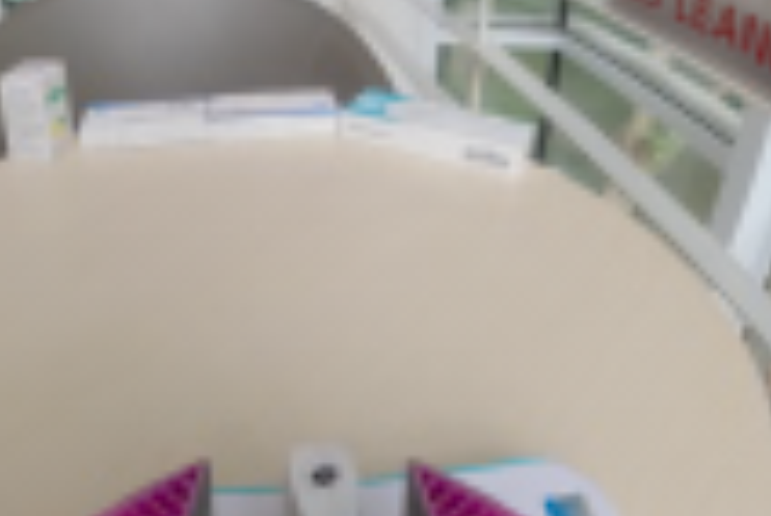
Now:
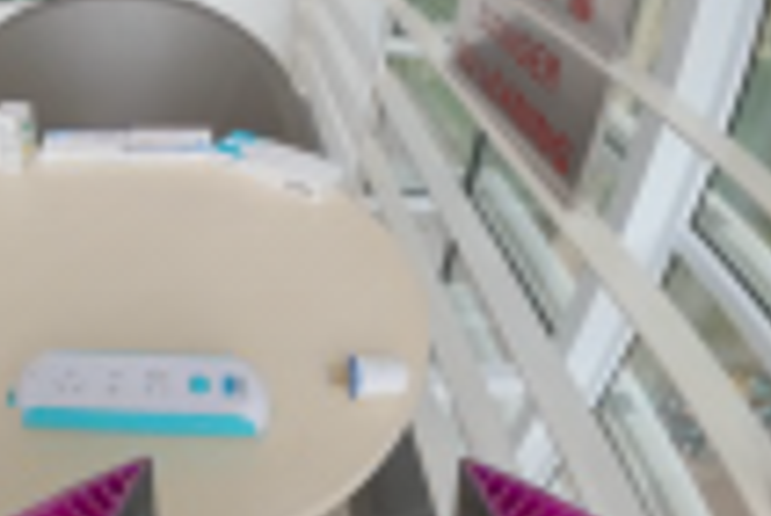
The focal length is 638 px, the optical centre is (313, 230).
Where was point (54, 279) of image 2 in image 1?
[124, 330]
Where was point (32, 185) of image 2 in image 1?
[69, 174]
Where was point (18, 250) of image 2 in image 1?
[52, 282]
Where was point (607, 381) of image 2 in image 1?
hidden
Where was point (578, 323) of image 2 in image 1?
hidden
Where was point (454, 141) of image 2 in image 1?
hidden
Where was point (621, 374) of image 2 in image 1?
hidden
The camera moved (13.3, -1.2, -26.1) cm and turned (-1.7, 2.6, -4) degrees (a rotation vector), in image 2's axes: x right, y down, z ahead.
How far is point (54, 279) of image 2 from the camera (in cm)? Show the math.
In image 1: (124, 330)
Lens distortion: too large to triangulate
Depth by eye ≈ 57.9 cm
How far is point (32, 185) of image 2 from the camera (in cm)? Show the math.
In image 1: (69, 174)
Lens distortion: too large to triangulate
Depth by eye ≈ 71.1 cm
